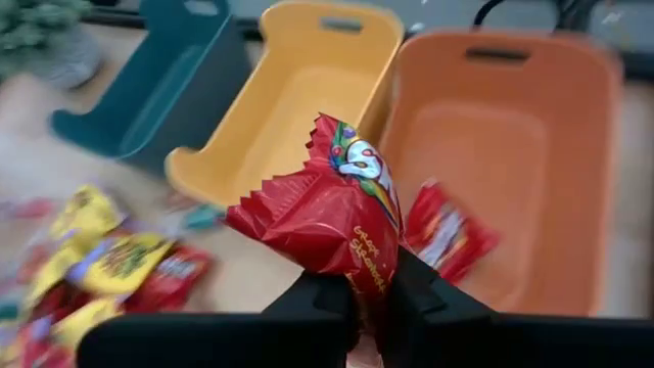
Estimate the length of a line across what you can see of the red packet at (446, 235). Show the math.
Physical size: about 6.2 cm
Endpoints: (413, 206), (475, 261)
Size in the image = sqrt((475 - 413)^2 + (261 - 206)^2) = 83 px
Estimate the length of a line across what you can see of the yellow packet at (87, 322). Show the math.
Physical size: about 6.3 cm
Endpoints: (58, 342), (118, 301)
Size in the image = sqrt((118 - 58)^2 + (342 - 301)^2) = 73 px
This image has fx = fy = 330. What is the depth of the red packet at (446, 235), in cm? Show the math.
Distance from the camera = focal length * physical size / size in the image = 330 * 6.2 / 83 = 24.7 cm
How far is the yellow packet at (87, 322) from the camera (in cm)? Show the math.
Distance from the camera = focal length * physical size / size in the image = 330 * 6.3 / 73 = 28.5 cm
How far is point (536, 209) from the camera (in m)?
0.26
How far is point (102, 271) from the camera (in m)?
0.30
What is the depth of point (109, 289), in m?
0.29
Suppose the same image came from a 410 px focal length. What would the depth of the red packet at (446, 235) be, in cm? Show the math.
Distance from the camera = focal length * physical size / size in the image = 410 * 6.2 / 83 = 30.6 cm
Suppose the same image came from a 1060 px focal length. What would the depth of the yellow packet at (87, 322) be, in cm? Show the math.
Distance from the camera = focal length * physical size / size in the image = 1060 * 6.3 / 73 = 91.5 cm
